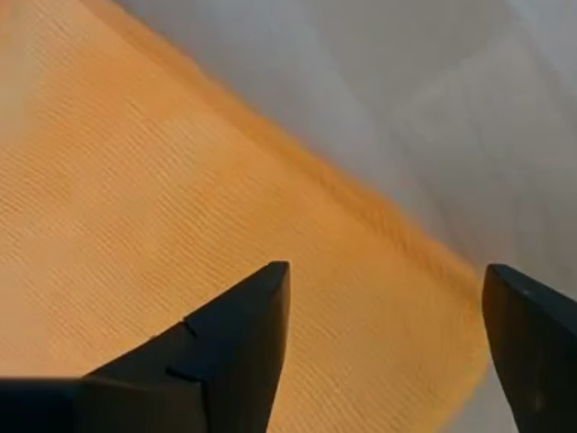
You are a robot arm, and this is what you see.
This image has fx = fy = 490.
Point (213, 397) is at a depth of 6 cm.
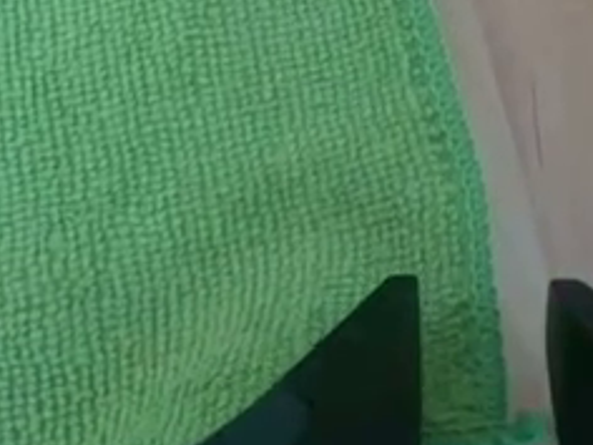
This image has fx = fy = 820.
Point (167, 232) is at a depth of 13 cm.
